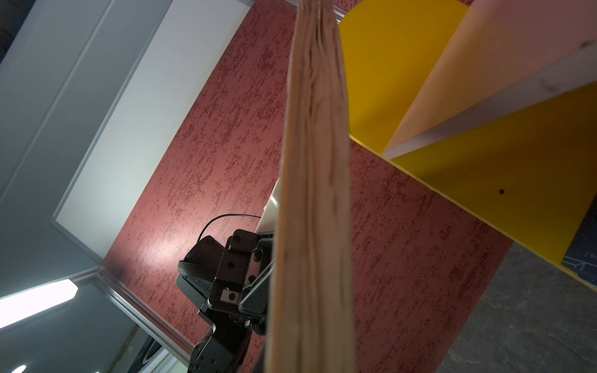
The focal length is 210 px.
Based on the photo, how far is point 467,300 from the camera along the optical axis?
0.559m

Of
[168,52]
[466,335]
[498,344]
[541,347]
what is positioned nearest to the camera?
[541,347]

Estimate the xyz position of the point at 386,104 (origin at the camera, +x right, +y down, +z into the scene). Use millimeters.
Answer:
(116, -91, 268)

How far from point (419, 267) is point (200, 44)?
36.44 inches

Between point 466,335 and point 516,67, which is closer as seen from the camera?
point 516,67

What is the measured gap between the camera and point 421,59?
0.866ft

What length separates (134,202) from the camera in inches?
27.49

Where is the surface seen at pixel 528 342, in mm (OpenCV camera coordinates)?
(422, 274, 380)

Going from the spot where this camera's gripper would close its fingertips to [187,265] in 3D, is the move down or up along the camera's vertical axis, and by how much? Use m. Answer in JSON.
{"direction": "down", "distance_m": 0.046}

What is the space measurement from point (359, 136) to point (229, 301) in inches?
8.94

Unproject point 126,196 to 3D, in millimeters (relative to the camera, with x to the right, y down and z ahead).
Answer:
(-566, 50, 703)

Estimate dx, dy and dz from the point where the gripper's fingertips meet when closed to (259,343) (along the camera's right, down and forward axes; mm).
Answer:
(-102, 393, 518)

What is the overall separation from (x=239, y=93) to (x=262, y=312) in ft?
2.054

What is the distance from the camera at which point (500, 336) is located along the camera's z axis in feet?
1.388

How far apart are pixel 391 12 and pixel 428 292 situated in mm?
620

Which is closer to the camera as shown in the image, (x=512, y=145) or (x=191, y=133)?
(x=512, y=145)

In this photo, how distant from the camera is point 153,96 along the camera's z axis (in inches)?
27.85

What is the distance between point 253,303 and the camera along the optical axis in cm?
17.1

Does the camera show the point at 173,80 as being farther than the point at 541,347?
Yes

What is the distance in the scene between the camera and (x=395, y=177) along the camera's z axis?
0.596 meters

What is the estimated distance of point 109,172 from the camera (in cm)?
71.6

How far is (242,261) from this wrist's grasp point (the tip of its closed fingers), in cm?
12.6

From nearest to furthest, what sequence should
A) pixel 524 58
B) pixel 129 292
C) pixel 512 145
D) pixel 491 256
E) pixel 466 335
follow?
1. pixel 524 58
2. pixel 512 145
3. pixel 466 335
4. pixel 491 256
5. pixel 129 292

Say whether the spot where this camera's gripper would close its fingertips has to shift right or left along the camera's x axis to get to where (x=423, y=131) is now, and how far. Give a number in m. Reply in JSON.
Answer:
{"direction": "right", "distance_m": 0.097}

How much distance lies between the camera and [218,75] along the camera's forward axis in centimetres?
67.4

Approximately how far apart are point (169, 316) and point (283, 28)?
910mm

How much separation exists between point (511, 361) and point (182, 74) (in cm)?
105.3
